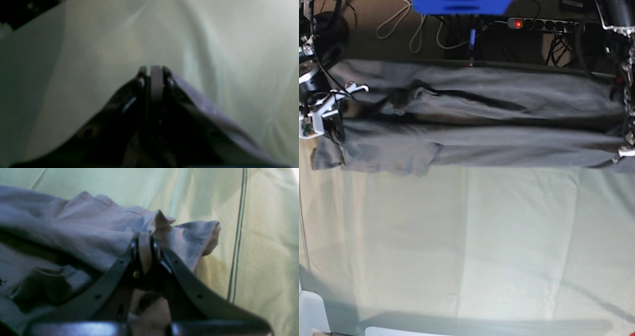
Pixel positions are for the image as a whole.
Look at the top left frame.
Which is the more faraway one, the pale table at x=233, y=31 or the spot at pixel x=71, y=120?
The pale table at x=233, y=31 is deeper.
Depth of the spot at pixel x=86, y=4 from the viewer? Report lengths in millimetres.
Roughly 245 millimetres.
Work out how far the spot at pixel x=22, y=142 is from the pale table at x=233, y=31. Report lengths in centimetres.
It's about 32 centimetres.
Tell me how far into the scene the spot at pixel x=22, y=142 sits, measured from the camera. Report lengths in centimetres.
Estimated at 16 centimetres.
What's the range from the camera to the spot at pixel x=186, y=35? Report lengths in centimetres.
The camera is 23 centimetres from the spot at pixel x=186, y=35.
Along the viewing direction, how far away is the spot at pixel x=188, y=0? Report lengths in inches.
I'd estimate 10 inches.
